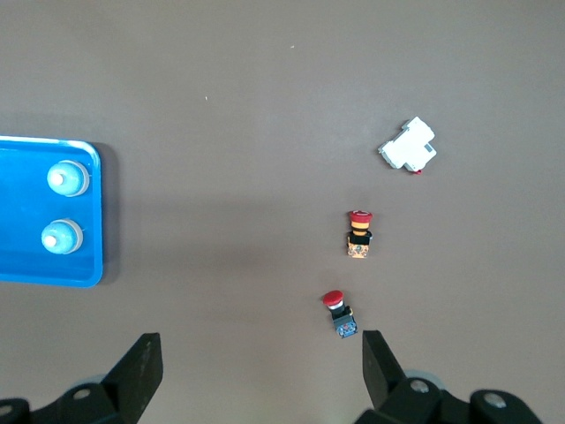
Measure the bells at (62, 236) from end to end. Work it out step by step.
Actual size ≈ 6.1 cm
Edge pixels: (62, 219), (62, 253)
Size in the image = 253 - 219 = 34 px
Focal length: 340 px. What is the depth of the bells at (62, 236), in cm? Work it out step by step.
Depth = focal length × actual size / size in the image = 340 × 6.1 / 34 = 61.0 cm
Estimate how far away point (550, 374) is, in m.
0.624
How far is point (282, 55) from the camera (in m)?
0.562
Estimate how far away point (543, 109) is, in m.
0.551
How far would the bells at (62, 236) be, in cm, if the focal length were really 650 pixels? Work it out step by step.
Depth = focal length × actual size / size in the image = 650 × 6.1 / 34 = 116.6 cm
